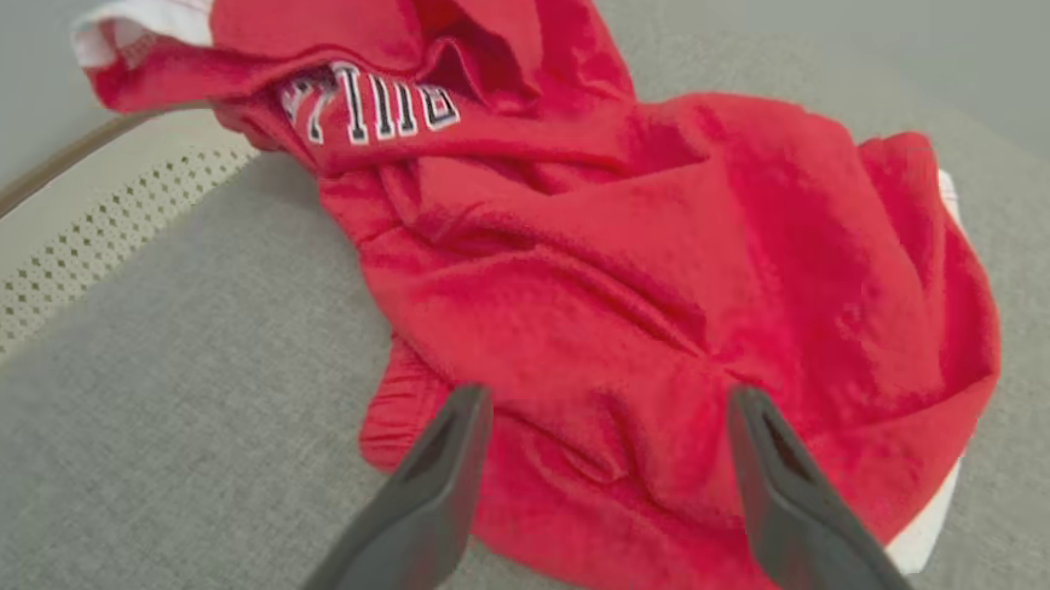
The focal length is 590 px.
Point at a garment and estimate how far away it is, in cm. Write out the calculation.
Position in the image: (603, 258)
Endpoints: (77, 33), (956, 465)
Size in the image = sqrt((956 - 77)^2 + (465 - 33)^2) = 979 px
Physical size: about 26.4 cm
Distance = focal length * physical size / size in the image = 590 * 26.4 / 979 = 15.9 cm
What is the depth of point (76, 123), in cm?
44.7
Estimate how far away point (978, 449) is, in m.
0.187
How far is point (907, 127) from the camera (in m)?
0.274
